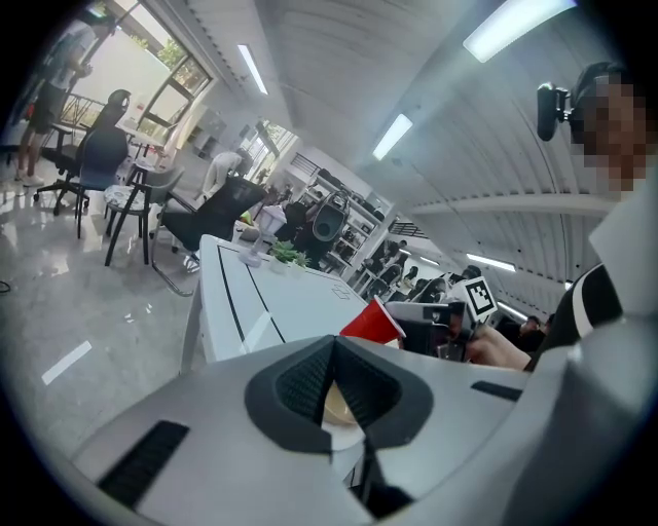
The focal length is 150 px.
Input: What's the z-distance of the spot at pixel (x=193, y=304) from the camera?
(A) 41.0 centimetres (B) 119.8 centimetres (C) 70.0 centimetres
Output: A
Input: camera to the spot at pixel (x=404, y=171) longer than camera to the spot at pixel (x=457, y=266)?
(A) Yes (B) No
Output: B
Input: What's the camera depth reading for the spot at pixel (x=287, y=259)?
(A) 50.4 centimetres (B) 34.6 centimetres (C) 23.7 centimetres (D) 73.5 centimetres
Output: A
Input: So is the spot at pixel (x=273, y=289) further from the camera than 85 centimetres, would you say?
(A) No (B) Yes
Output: A
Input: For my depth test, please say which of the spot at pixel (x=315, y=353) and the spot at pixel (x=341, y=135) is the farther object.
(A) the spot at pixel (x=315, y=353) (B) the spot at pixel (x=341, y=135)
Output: B
